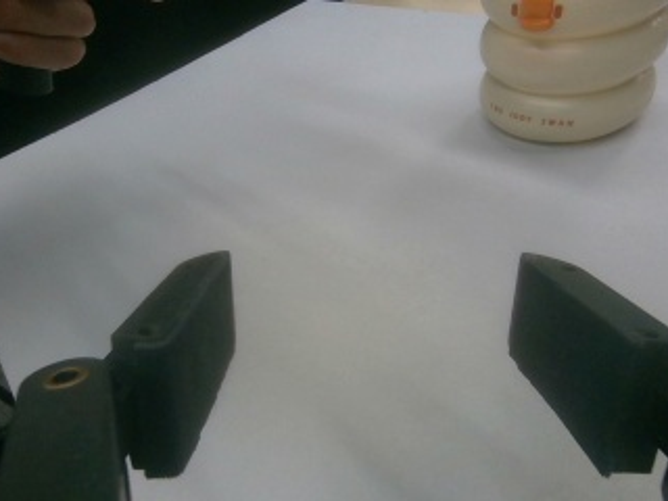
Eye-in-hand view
Tell me if point 593,182 is nearer to the camera than 600 mm. True or false?
true
Could you work out the distance between point 94,282 and point 593,182?
301 mm
Find the distance between point 303,408 and the camera.
192 mm
What's the distance to point 94,282 from the camera position?
280 mm
Estimate the distance between the camera and point 639,92.
259 mm
